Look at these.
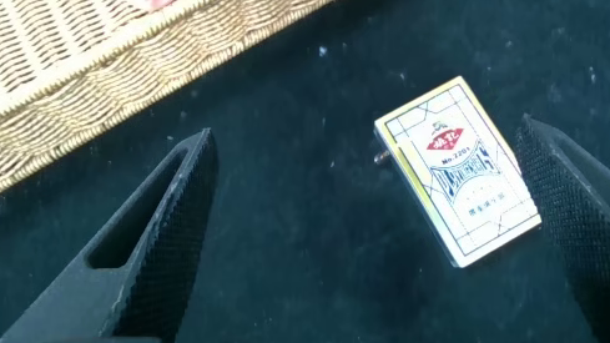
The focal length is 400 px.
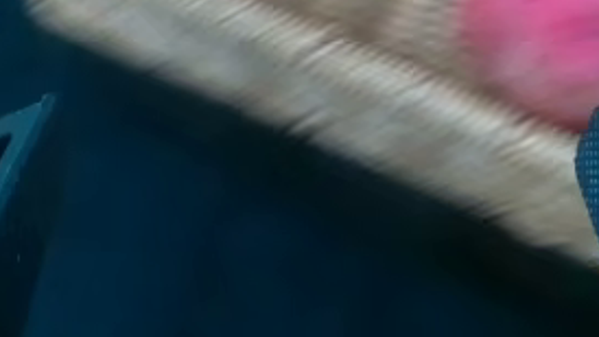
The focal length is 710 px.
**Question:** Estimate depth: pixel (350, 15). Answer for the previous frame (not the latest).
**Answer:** 27.4 centimeters

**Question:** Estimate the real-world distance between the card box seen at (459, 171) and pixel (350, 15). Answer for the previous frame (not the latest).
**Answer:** 13.2 centimeters

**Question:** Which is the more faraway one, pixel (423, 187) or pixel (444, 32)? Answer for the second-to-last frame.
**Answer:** Pixel (444, 32)

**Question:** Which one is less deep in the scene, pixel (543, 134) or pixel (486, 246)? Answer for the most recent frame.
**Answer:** Pixel (543, 134)

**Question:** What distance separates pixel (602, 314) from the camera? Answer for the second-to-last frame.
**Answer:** 8.2 centimeters

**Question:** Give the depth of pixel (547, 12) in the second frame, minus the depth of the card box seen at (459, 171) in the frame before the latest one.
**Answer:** -3.2 centimeters

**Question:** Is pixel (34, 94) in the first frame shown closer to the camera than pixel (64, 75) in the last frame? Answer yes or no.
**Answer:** Yes

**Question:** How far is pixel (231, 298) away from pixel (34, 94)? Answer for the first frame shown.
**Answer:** 15.2 centimeters

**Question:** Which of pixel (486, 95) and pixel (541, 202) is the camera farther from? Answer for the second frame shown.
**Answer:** Pixel (486, 95)

